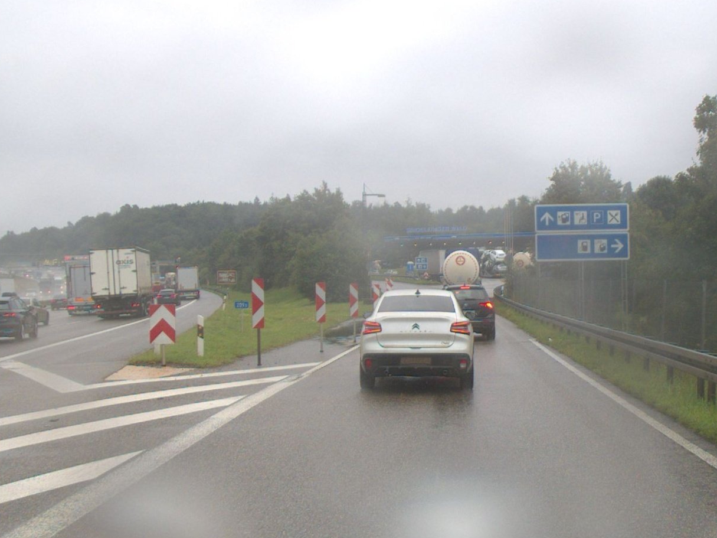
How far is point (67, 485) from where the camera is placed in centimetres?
755

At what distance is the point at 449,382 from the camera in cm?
1368

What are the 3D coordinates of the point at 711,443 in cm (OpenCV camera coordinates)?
(368, 174, 965)

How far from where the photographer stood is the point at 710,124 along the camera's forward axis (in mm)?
20568

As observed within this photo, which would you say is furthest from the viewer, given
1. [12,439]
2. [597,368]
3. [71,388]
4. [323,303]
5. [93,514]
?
[323,303]

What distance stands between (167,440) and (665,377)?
9.44 metres

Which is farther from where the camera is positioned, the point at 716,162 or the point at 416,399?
the point at 716,162

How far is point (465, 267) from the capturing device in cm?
5403

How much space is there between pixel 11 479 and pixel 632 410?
7791mm

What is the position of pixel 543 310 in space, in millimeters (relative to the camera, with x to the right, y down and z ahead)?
(7213, 1533, 36775)

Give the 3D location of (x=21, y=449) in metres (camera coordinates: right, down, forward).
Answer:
(-3.22, 1.65, 9.46)

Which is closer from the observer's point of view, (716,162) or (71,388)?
(71,388)

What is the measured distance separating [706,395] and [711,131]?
31.0 ft

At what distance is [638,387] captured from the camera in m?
13.9

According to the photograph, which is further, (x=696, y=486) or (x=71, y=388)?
(x=71, y=388)

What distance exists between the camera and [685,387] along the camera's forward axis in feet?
45.0

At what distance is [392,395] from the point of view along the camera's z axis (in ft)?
45.0

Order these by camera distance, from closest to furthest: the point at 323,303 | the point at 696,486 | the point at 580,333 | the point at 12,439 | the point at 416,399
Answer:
the point at 696,486 < the point at 12,439 < the point at 416,399 < the point at 323,303 < the point at 580,333

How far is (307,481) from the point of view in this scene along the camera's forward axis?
7.66 metres

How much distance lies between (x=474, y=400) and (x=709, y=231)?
1033 cm

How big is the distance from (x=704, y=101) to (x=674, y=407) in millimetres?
10754

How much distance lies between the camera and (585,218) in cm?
4494

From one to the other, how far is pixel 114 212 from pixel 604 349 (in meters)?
11.7
